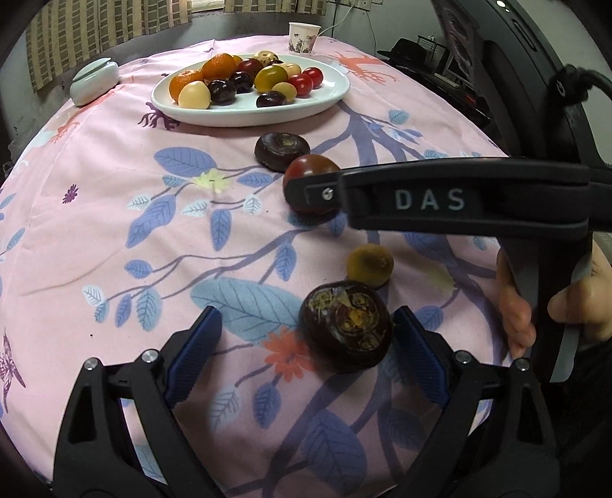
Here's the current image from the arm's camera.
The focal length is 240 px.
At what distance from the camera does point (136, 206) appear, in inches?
5.7 in

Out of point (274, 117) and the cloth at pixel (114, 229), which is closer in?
The cloth at pixel (114, 229)

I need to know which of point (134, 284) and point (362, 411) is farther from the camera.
Point (134, 284)

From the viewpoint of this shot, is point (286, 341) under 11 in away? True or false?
True

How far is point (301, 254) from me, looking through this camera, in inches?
5.6 in

